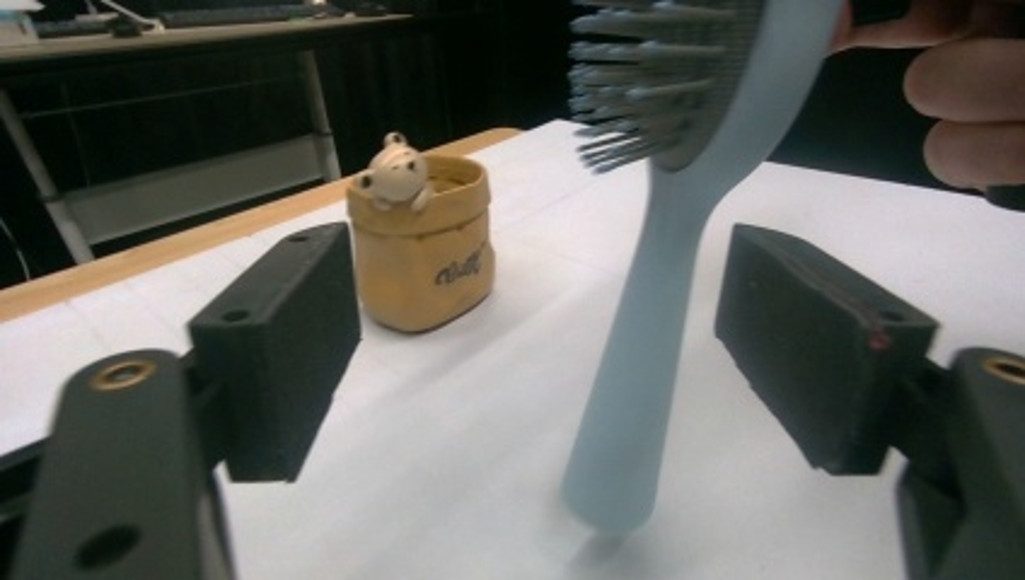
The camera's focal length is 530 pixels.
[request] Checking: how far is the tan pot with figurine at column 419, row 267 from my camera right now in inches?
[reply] 10.7 inches.
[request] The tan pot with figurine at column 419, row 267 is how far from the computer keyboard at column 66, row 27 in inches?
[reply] 51.4 inches.
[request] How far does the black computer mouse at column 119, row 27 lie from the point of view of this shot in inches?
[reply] 41.3 inches.
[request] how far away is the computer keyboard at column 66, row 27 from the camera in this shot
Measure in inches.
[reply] 42.5 inches.
